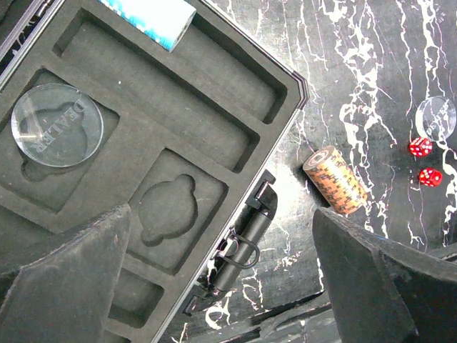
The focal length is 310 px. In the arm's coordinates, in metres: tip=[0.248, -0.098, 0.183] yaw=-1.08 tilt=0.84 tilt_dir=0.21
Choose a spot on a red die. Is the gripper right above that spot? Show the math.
Red die: pixel (420, 146)
Spot straight below the gripper: (178, 183)
Gap right in the image ≈ 0.299 m
Gap up in the image ≈ 0.034 m
Image right, in the arm's axes = (cos(yaw), sin(yaw)) = (cos(-1.08), sin(-1.08)) = (0.471, -0.882)
Image up, in the arm's axes = (-sin(yaw), cos(yaw)) = (0.882, 0.471)
Move = gap right · image right + gap up · image up = 0.299 · (0.471, -0.882) + 0.034 · (0.882, 0.471) = (0.171, -0.248) m
New position = tip + move = (0.248, -0.098) + (0.171, -0.248) = (0.419, -0.346) m
Length of the move = √(0.171² + (-0.248)²) = 0.301 m
Lined up (within 0.02 m)? 0.301 ≥ 0.02, so no
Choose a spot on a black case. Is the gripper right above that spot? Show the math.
Black case: pixel (200, 103)
Spot straight below the gripper: (178, 183)
Gap right in the image ≈ 0.019 m
Gap up in the image ≈ 0.070 m
Image right, in the arm's axes = (cos(yaw), sin(yaw)) = (cos(-1.08), sin(-1.08)) = (0.471, -0.882)
Image up, in the arm's axes = (-sin(yaw), cos(yaw)) = (0.882, 0.471)
Move = gap right · image right + gap up · image up = 0.019 · (0.471, -0.882) + 0.070 · (0.882, 0.471) = (0.071, 0.016) m
New position = tip + move = (0.248, -0.098) + (0.071, 0.016) = (0.319, -0.082) m
Length of the move = √(0.071² + 0.016²) = 0.073 m
Lined up (within 0.02 m)? 0.073 ≥ 0.02, so no
